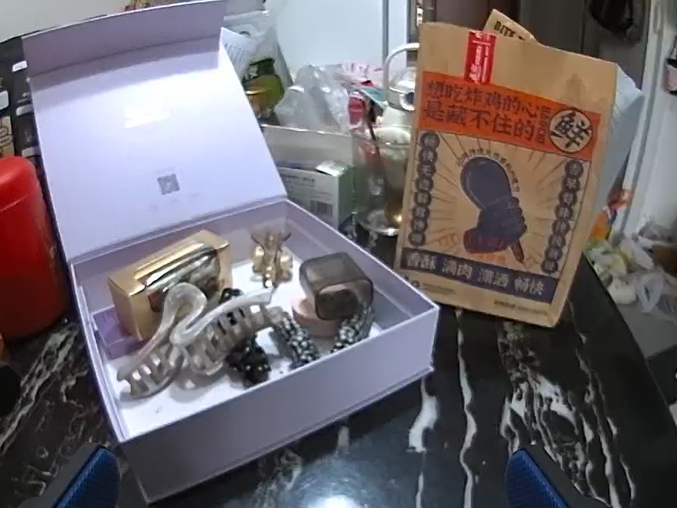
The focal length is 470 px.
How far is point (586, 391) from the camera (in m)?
0.315
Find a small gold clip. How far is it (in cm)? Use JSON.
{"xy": [271, 252], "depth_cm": 42.8}
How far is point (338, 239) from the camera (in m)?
0.402
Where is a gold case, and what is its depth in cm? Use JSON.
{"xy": [170, 276], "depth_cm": 35.4}
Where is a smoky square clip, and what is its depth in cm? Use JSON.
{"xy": [333, 286], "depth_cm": 34.3}
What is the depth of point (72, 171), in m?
0.386
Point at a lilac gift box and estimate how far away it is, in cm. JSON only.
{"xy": [291, 397], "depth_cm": 27.3}
